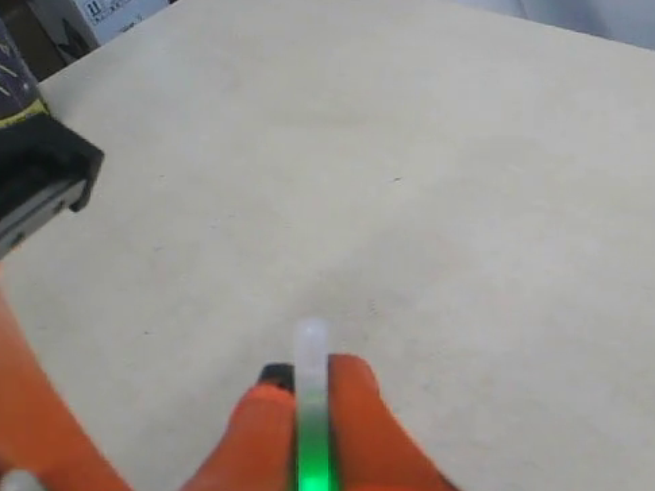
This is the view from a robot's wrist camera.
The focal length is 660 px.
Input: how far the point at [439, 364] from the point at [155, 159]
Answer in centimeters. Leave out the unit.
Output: 30.7
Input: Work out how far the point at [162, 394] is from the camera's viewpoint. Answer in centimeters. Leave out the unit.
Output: 38.5
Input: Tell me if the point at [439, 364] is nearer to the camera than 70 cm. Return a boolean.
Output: True
